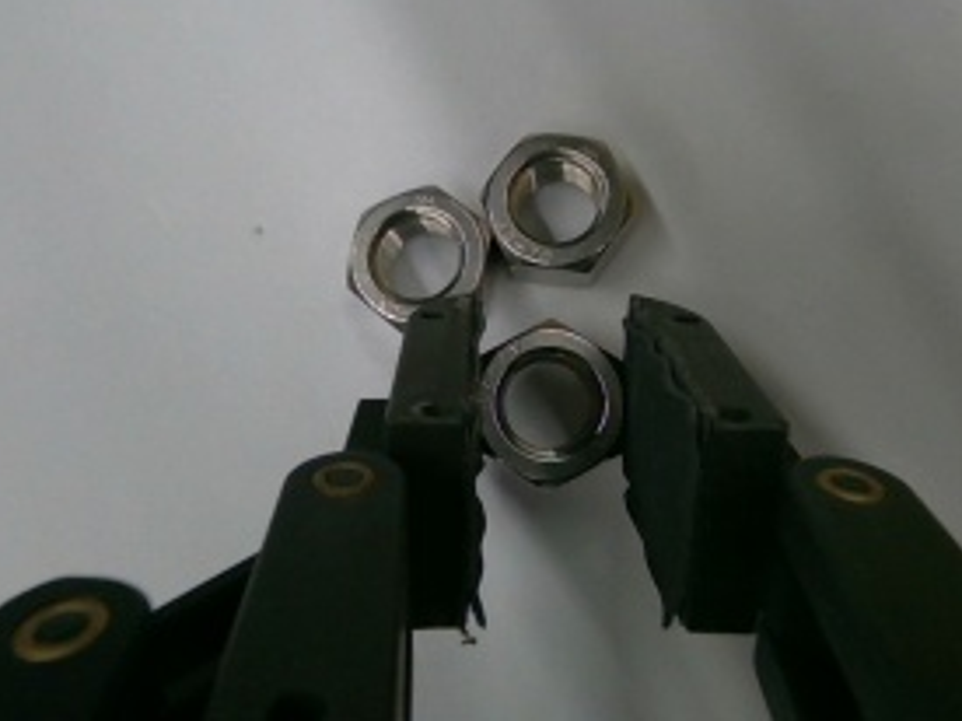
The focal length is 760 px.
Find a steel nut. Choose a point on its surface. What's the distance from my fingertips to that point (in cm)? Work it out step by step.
Where the fingertips would meet: pixel (534, 359), depth ≈ 11.2 cm
Steel nut: pixel (550, 463), depth ≈ 9.4 cm
Forward = object depth − fingertip depth = 9.4 − 11.2 = -1.8 cm
Right of the fingertips ≈ 0.1 cm
Down from the fingertips ≈ 1.2 cm
Distance = √(forward² + right² + down²) = √((-1.8)² + 0.1² + 1.2²) = 2.2 cm
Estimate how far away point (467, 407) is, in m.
0.08
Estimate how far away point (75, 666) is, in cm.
5.3
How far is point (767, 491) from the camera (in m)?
0.07
